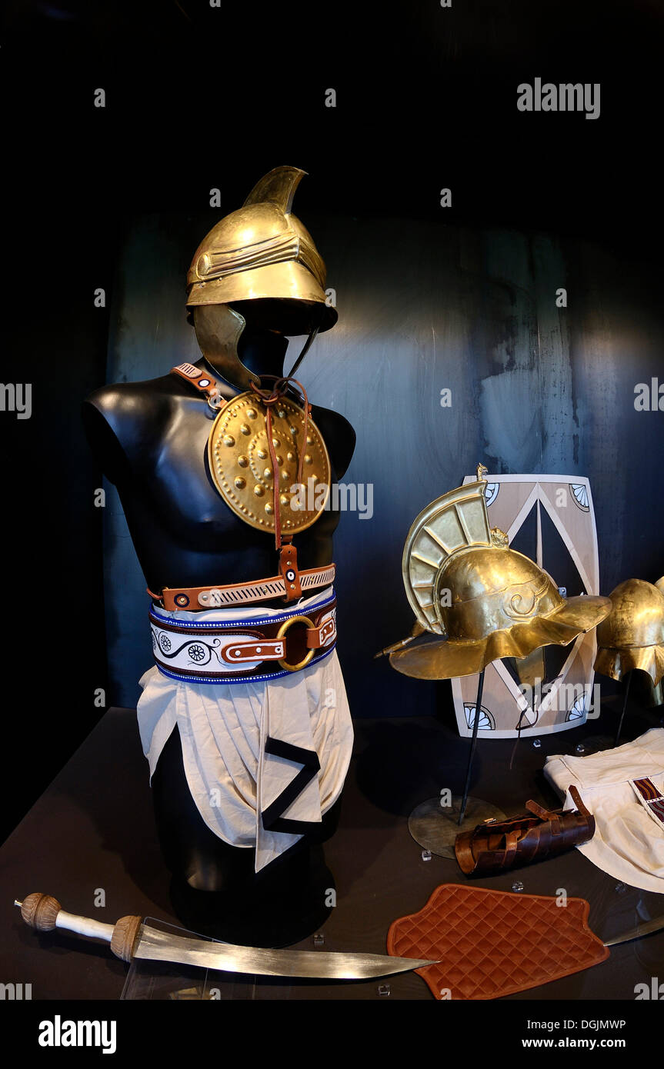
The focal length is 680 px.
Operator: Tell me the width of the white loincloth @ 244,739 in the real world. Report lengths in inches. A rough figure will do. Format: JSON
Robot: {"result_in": 15}
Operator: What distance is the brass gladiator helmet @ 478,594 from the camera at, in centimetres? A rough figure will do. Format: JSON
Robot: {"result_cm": 133}
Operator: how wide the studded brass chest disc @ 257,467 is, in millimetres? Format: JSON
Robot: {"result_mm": 232}
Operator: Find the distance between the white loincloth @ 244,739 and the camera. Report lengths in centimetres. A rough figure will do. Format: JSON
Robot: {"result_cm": 105}
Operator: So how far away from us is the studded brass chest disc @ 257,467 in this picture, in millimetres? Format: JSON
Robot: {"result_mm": 1050}
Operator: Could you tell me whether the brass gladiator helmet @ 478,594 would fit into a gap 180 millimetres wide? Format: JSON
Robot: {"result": false}
